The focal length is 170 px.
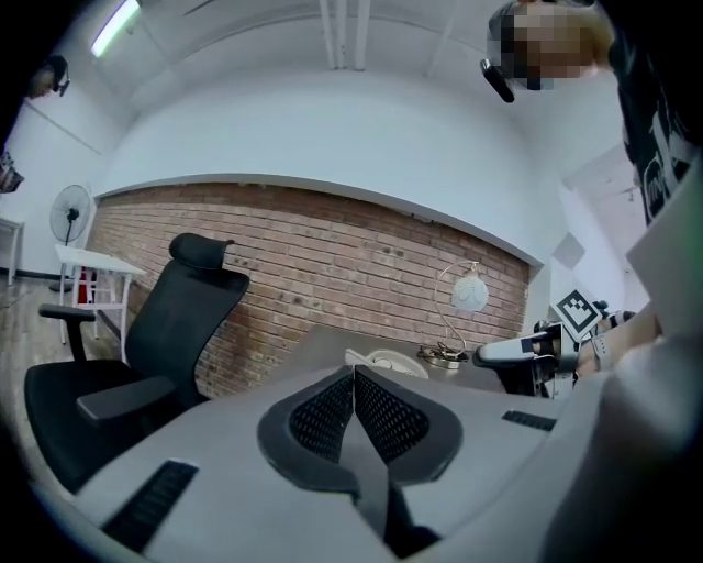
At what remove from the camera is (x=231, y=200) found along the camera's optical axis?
0.86 m

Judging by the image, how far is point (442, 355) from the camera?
548 millimetres

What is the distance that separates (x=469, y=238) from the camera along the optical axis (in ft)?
2.92

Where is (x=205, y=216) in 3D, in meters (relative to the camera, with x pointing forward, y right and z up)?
(0.846, -0.961, 0.434)

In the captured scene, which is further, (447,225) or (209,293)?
(447,225)

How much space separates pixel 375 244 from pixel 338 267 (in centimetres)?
22.9

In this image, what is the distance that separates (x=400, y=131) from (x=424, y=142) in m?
0.16

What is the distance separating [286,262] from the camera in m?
0.84

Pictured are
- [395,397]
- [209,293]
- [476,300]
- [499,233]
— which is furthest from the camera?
[499,233]

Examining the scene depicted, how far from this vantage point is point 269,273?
828mm

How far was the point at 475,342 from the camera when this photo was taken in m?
0.84

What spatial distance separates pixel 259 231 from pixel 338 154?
1.984 feet

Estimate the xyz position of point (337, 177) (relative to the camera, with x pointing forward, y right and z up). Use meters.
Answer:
(0.742, -0.066, 0.516)

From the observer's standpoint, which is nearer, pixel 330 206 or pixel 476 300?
pixel 476 300

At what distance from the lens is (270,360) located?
78.6 centimetres

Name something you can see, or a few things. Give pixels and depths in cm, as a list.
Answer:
- case (387, 362): 36.4 cm

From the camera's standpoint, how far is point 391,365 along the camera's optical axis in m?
0.35

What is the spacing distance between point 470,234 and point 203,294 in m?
1.45
